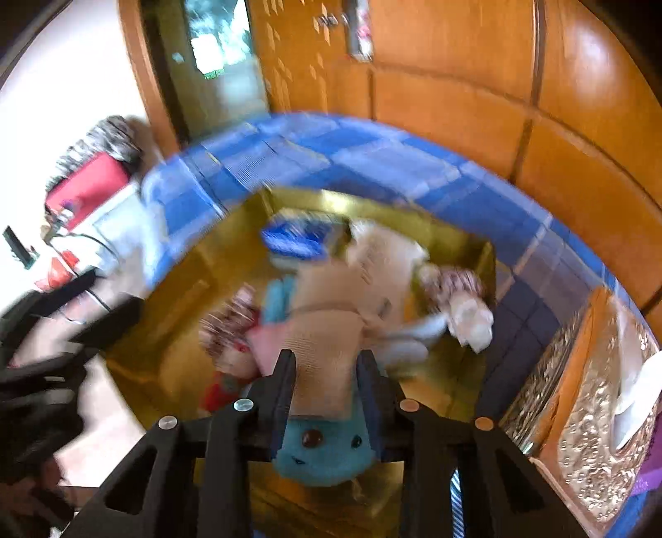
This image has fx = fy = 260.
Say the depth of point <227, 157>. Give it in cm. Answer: 48.0 centimeters
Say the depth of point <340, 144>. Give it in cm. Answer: 45.4 centimeters
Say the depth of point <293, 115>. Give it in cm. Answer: 63.2 centimeters
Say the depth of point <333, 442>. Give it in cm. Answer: 11.3 centimeters
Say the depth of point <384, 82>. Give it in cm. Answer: 44.1 centimeters
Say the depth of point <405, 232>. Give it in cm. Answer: 24.5 centimeters
